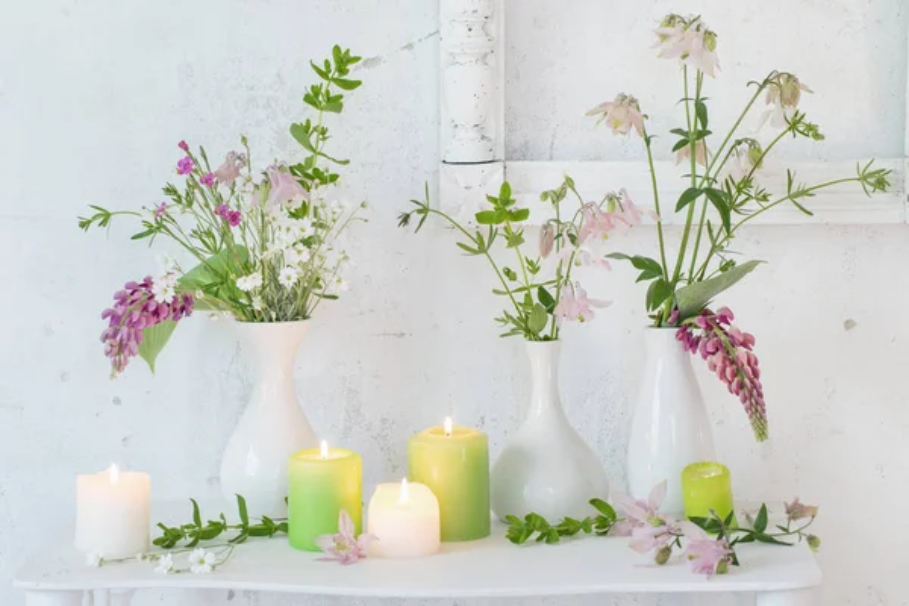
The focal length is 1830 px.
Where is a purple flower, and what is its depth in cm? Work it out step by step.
Pixel: (729, 359)
Edge pixels: (700, 312), (767, 435)
Span in the image = sqrt((767 - 700)^2 + (435 - 312)^2) = 140 px
True span ≈ 13.4 cm
Depth = focal length * true span / span in the image = 1830 * 13.4 / 140 = 175.2 cm
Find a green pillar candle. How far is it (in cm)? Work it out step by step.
Pixel: (455, 477)
Edge pixels: (438, 426), (473, 540)
Span in the image = sqrt((473 - 438)^2 + (540 - 426)^2) = 119 px
True span ≈ 11.4 cm
Depth = focal length * true span / span in the image = 1830 * 11.4 / 119 = 175.3 cm
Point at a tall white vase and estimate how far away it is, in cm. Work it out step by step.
Pixel: (267, 420)
Edge pixels: (256, 514), (279, 323)
Span in the image = sqrt((279 - 256)^2 + (514 - 323)^2) = 192 px
True span ≈ 19.0 cm
Depth = focal length * true span / span in the image = 1830 * 19.0 / 192 = 181.1 cm
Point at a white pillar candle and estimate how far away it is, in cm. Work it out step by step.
Pixel: (112, 512)
Edge pixels: (108, 556), (115, 465)
Span in the image = sqrt((115 - 108)^2 + (556 - 465)^2) = 91 px
True span ≈ 8.5 cm
Depth = focal length * true span / span in the image = 1830 * 8.5 / 91 = 170.9 cm
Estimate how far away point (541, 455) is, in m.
1.779
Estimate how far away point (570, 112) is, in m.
1.938
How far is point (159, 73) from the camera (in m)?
1.949
